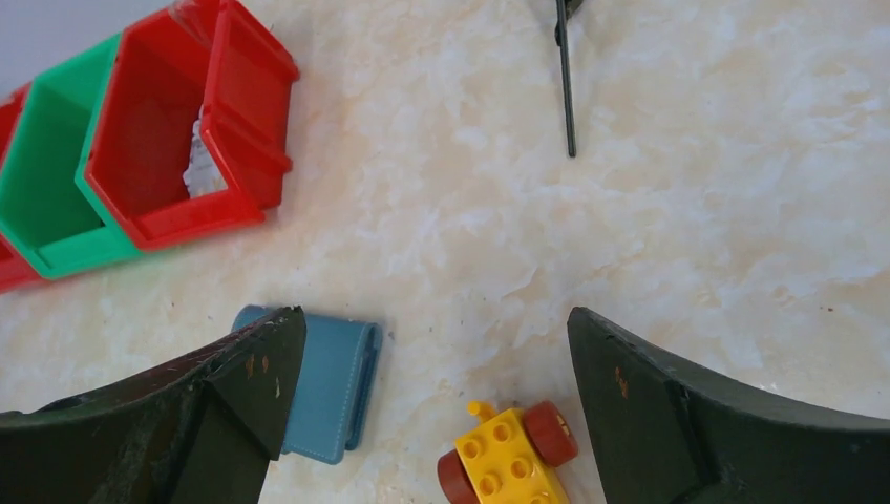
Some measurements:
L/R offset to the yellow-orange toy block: Right: 32 mm.
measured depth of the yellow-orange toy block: 193 mm.
